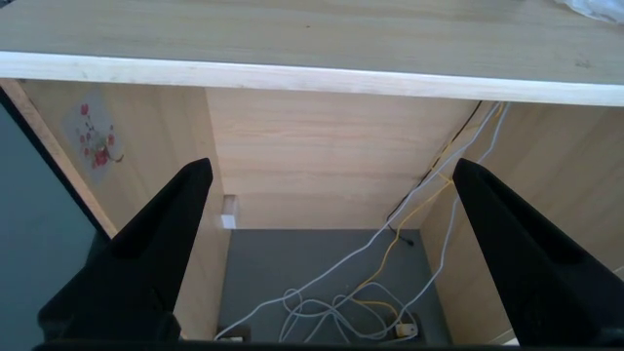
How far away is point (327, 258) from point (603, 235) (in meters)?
0.812

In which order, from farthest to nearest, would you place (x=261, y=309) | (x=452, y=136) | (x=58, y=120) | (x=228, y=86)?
(x=261, y=309) > (x=452, y=136) > (x=58, y=120) > (x=228, y=86)

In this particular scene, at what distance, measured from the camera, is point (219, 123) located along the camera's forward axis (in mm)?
881

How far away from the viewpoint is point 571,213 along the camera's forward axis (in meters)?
0.664

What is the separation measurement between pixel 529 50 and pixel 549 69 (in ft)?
0.119

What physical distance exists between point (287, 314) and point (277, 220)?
0.338 metres

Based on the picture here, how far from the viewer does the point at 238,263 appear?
1183 millimetres

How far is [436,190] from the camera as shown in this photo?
3.765ft

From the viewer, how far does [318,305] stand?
3.657 ft

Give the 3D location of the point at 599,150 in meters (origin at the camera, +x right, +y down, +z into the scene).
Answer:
(0.541, -0.060, 0.615)

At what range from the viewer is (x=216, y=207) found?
3.308 ft

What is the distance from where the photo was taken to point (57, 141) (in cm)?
27.5

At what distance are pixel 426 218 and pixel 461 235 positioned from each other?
230 millimetres

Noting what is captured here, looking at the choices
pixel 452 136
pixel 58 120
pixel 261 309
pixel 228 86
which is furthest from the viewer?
pixel 261 309

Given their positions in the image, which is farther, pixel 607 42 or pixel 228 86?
pixel 607 42

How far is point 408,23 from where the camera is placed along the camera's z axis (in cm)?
28.2

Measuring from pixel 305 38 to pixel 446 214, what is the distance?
102.8 cm

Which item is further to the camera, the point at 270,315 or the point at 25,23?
the point at 270,315

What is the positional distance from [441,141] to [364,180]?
27.4cm

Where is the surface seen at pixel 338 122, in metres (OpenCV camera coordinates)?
(0.068, -0.167, 0.912)

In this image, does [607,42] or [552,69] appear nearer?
[552,69]

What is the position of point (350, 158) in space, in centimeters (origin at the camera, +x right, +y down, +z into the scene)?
(11.2, -7.3, 101.8)

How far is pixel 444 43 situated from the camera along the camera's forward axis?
256 millimetres
